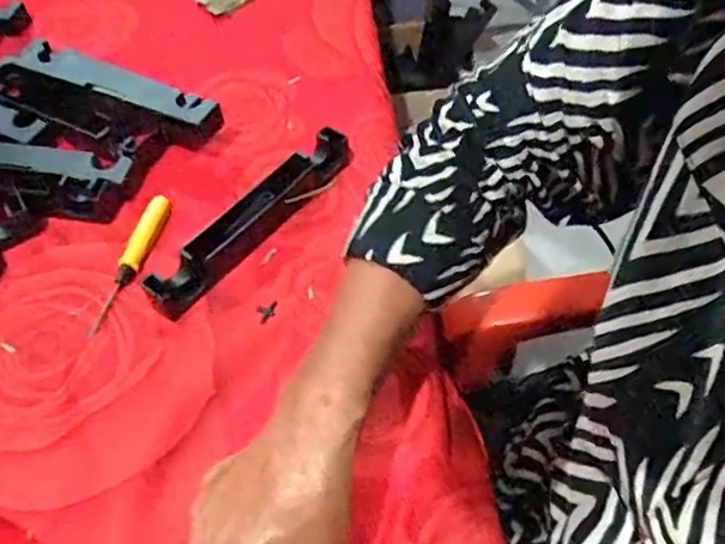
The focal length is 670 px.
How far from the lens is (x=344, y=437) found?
0.295 meters

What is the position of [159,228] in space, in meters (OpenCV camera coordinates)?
(-0.156, -0.034, 0.518)

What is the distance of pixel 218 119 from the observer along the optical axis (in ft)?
1.848

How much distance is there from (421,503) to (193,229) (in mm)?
282

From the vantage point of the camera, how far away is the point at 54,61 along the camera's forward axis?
23.35 inches

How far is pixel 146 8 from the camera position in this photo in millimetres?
746

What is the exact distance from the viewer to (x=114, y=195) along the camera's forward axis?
1.728ft

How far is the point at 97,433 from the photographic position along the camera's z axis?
41.1 cm

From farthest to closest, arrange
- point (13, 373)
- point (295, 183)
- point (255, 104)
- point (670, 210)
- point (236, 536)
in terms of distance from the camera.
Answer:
1. point (255, 104)
2. point (295, 183)
3. point (13, 373)
4. point (236, 536)
5. point (670, 210)

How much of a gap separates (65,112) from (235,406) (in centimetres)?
30.6

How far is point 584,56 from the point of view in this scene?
297 millimetres

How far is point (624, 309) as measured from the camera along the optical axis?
0.264 m

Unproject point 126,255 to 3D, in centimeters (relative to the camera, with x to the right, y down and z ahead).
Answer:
(-17.3, -1.2, 49.4)

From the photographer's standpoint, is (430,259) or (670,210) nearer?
(670,210)

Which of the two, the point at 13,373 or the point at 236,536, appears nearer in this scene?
the point at 236,536

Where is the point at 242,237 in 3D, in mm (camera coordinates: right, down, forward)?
(-89, -25, 499)

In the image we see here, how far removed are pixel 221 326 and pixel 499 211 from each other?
0.709ft

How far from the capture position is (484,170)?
0.345m

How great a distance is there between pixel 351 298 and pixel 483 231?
0.267 ft

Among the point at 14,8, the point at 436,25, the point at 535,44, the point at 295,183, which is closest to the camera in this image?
the point at 535,44

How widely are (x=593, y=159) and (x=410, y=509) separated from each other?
0.693 ft

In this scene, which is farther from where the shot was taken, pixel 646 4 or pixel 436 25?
pixel 436 25

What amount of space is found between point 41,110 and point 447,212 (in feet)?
1.315
